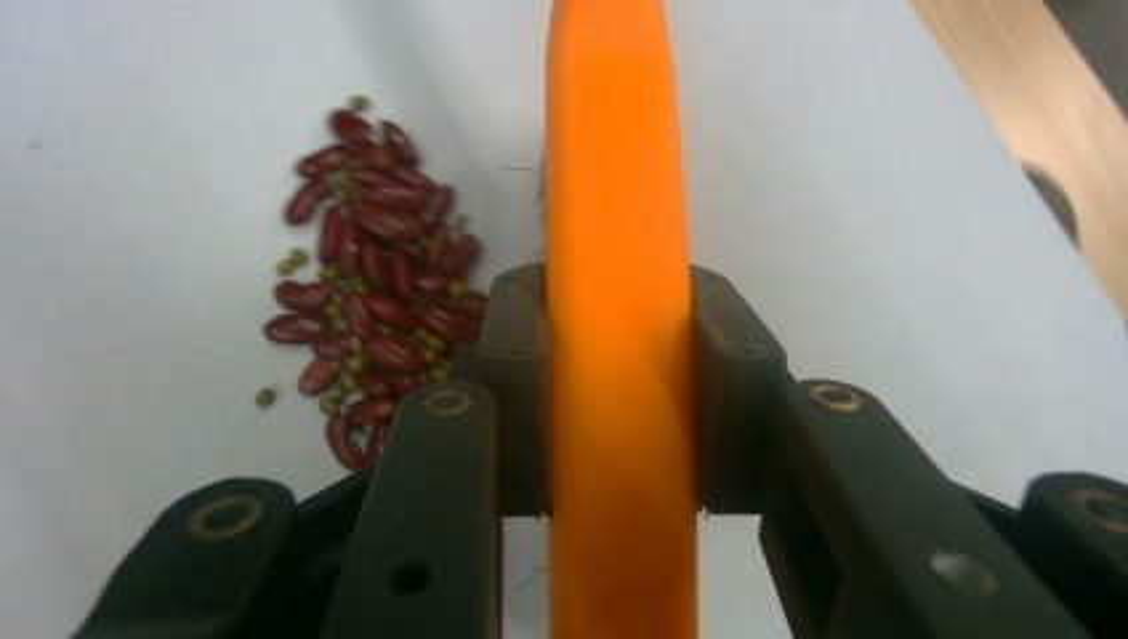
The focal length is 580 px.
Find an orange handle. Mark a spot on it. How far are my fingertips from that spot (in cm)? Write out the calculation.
Where the fingertips would meet: pixel (608, 352), depth ≈ 11.2 cm
Orange handle: pixel (621, 371), depth ≈ 8.0 cm
Forward = object depth - fingertip depth = 8.0 - 11.2 = -3.2 cm
Right of the fingertips ≈ -0.1 cm
Down from the fingertips ≈ 0.1 cm
Straight-line distance = √(forward² + right² + down²) = √((-3.2)² + (-0.1)² + 0.1²) = 3.2 cm
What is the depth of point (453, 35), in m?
0.18
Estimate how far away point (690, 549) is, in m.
0.08
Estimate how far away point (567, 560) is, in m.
0.08
